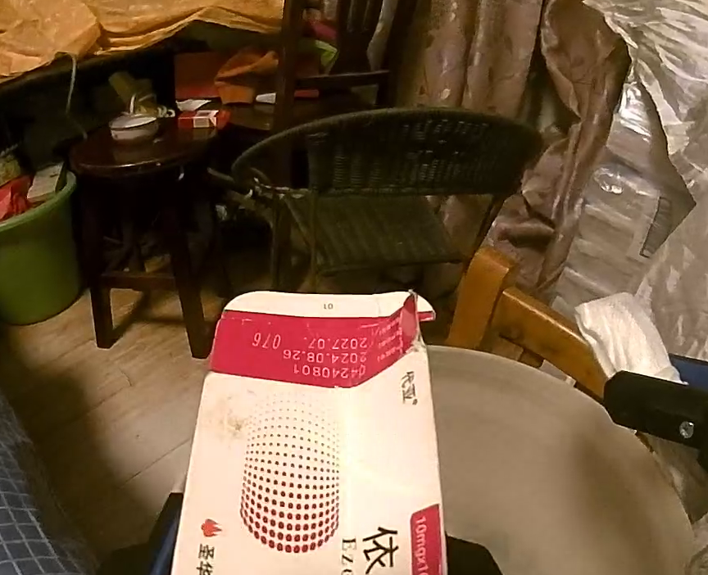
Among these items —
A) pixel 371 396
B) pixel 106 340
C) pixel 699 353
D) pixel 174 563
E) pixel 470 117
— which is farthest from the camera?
pixel 106 340

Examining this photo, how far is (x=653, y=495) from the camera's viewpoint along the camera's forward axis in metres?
0.212

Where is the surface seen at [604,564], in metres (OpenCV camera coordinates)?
(0.148, 0.148, 0.230)

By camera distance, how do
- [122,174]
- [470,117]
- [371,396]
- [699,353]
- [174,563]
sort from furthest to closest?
[122,174] > [470,117] > [699,353] > [371,396] > [174,563]

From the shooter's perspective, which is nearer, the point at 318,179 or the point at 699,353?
the point at 699,353

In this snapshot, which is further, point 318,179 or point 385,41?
point 385,41

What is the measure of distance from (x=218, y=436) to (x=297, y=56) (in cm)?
100.5

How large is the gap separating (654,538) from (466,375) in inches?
5.54

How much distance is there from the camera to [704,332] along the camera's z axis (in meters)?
0.344

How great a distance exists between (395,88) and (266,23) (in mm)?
351

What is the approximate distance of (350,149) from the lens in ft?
2.074

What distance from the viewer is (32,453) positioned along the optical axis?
0.295 metres

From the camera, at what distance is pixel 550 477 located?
0.275 m

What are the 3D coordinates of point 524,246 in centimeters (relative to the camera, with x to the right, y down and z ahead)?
(36.6, -9.7, 105.1)

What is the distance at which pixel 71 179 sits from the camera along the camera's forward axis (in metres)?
1.031

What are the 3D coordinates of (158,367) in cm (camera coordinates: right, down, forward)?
(-40.3, 15.7, 98.2)

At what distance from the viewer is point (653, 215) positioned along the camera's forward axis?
61.5 centimetres

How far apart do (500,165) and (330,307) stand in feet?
2.182

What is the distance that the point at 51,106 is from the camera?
1.011 meters

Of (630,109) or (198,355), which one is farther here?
(198,355)

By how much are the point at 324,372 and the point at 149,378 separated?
95.0cm

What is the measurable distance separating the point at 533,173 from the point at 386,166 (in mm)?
519

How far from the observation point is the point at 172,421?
878 mm
